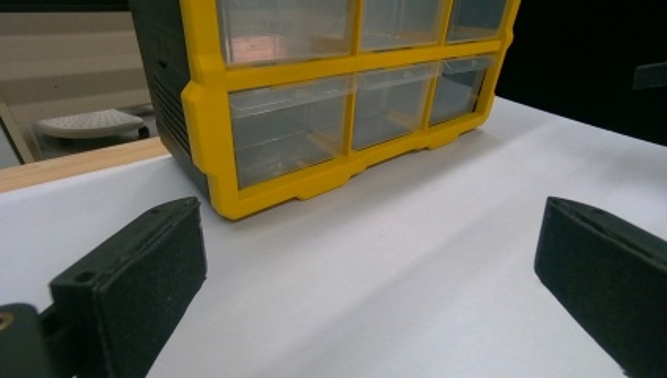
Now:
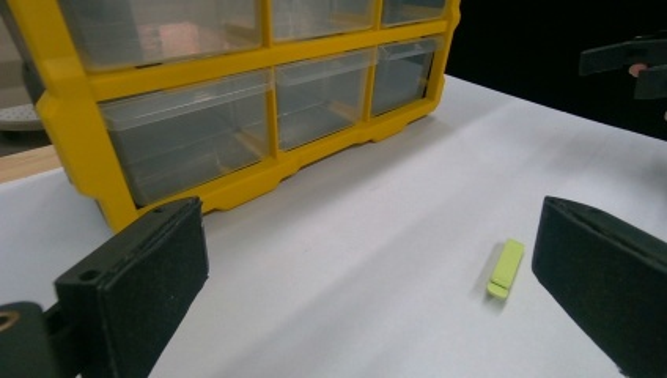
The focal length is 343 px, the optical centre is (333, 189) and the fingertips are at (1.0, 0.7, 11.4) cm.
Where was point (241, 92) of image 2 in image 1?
[331, 92]
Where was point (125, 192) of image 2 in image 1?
[233, 174]
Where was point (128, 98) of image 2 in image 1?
[247, 91]
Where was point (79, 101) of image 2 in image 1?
[217, 90]
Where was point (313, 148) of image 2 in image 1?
[378, 151]
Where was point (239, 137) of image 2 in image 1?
[312, 138]
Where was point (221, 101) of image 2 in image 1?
[315, 99]
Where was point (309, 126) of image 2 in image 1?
[372, 131]
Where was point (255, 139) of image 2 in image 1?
[328, 139]
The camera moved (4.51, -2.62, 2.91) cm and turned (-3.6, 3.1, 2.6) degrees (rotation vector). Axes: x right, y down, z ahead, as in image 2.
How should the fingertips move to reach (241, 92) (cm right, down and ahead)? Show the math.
In image 1: (331, 92)
Lens distortion: small
Corrected for the turn = (331, 92) rotated by (3.6, -3.1, -2.6) degrees = (307, 69)
Shift in x = 307 - 241 = 66 px
Pixels from centre = 307 - 333 = -26 px
Depth = (focal length * move right - pixels from centre * move ahead) / shift = (343 * 4.51 - (-26) * 2.91) / 66 = (1546.93 - (-75.66)) / 66 = 1622.59 / 66 = 24.6 cm
Right of the camera = (x - centre x) * depth / focal length = (241 - 333) * 24.6 / 343 = -6.6 cm
Down from the camera = (y - centre y) * depth / focal length = (92 - 189) * 24.6 / 343 = -7.0 cm
From the fingertips = (right, down, depth) - fingertips = (-6.6, -7.0, 24.6) - (1.0, 0.7, 11.4) = (-7.6, -7.7, 13.2) cm
Between the fingers? no
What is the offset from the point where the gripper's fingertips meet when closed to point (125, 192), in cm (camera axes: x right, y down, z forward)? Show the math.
In image 1: (233, 174)
Lens distortion: small
Corrected for the turn = (233, 174) rotated by (3.6, -3.1, -2.6) degrees = (211, 157)
Shift in x = 211 - 125 = 86 px
Pixels from centre = 211 - 333 = -122 px
Depth = (focal length * move right - pixels from centre * move ahead) / shift = (343 * 4.51 - (-122) * 2.91) / 86 = (1546.93 - (-355.02)) / 86 = 1901.95 / 86 = 22.1 cm
Right of the camera ~ -13.6 cm
Down from the camera ~ 0.2 cm
From the fingertips = (right, down, depth) - fingertips = (-13.6, 0.2, 22.1) - (1.0, 0.7, 11.4) = (-14.6, -0.5, 10.7) cm
Between the fingers? no
